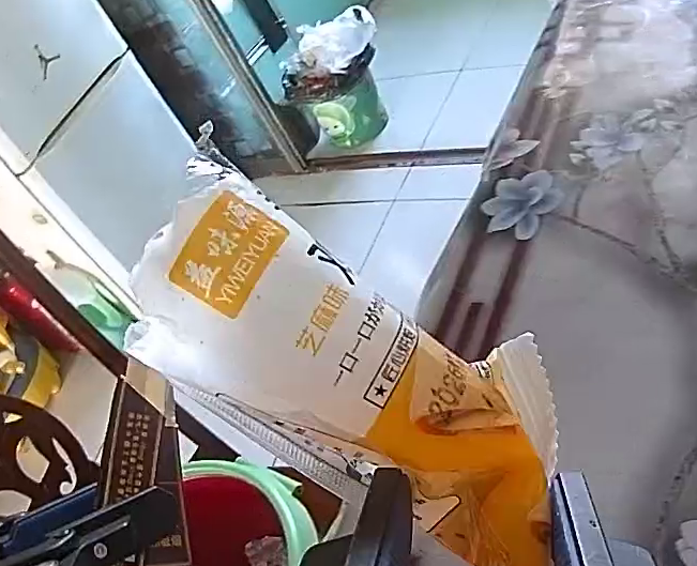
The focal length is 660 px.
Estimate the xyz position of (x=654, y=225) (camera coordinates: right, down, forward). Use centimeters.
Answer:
(19.6, -3.9, 39.4)

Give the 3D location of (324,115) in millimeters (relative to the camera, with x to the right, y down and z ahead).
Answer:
(-78, -485, 1880)

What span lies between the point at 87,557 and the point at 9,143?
146.9cm

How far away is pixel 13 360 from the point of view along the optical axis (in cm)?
178.2

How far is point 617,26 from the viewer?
55.2cm

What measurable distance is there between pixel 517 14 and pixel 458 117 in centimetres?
59.2

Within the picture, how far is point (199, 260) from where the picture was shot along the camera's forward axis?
0.363ft

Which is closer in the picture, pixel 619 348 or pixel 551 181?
pixel 619 348

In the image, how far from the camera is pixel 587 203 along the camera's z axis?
0.430m

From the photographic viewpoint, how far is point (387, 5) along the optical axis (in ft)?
8.416

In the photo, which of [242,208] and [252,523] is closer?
[242,208]

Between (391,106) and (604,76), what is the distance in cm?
156.2

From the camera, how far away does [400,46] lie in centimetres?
227.4

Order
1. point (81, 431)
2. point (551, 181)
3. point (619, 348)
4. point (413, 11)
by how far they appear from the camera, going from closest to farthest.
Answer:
point (619, 348), point (551, 181), point (81, 431), point (413, 11)

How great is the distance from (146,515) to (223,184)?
152 millimetres

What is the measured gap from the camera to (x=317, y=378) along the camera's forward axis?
112 mm

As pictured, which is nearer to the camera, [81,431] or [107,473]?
[107,473]

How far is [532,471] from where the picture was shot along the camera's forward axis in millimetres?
112

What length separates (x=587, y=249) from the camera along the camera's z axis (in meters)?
0.405

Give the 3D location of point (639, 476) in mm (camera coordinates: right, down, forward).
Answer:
(145, 98, 299)

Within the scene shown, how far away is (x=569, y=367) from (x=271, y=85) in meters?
1.791

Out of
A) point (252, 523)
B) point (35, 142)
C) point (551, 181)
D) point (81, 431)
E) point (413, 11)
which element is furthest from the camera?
point (413, 11)

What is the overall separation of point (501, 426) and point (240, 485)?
458 millimetres
